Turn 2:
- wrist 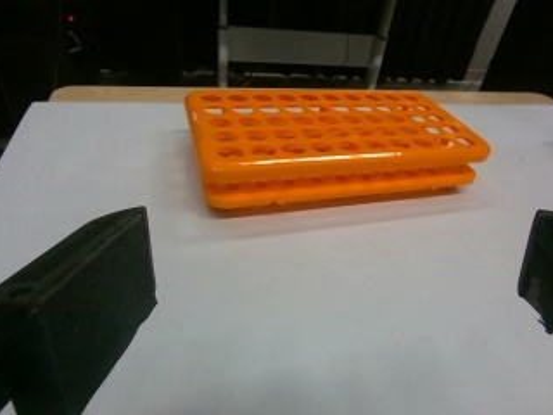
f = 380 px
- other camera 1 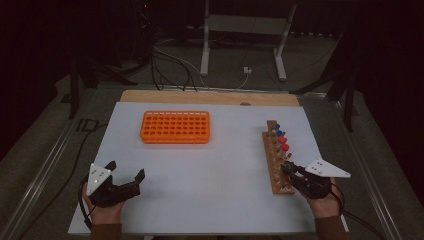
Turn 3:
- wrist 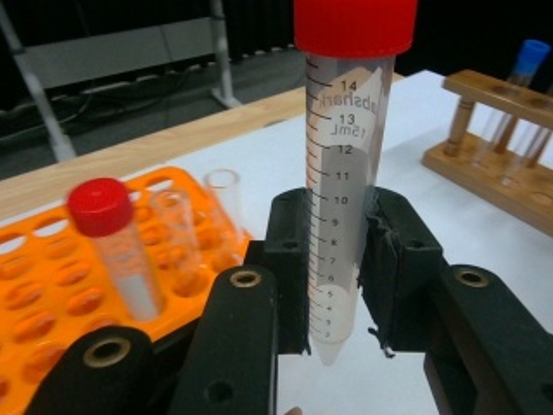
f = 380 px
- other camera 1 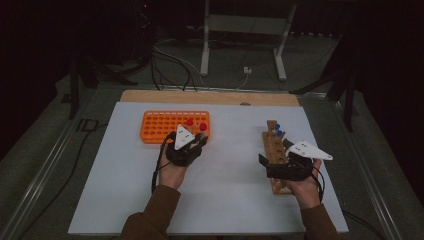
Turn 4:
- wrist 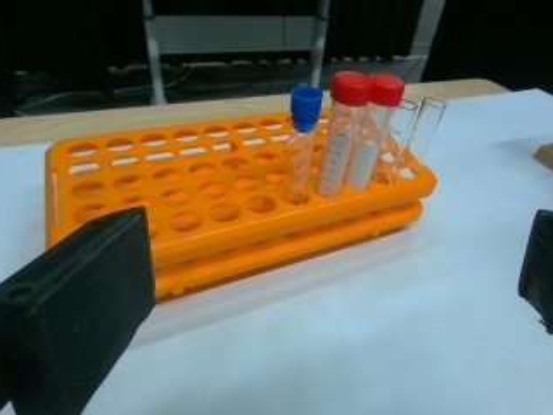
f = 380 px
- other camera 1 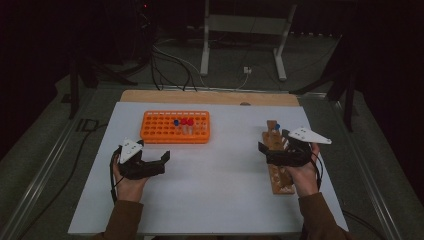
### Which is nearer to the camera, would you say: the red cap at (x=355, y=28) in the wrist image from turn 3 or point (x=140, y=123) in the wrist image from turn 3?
The red cap at (x=355, y=28) in the wrist image from turn 3

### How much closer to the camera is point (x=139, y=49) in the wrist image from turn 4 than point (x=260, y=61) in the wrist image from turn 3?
0.301 m

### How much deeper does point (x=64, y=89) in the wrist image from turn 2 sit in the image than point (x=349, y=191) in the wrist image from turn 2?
0.187 m

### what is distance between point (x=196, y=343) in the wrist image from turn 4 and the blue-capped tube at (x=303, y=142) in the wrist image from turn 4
0.123 m

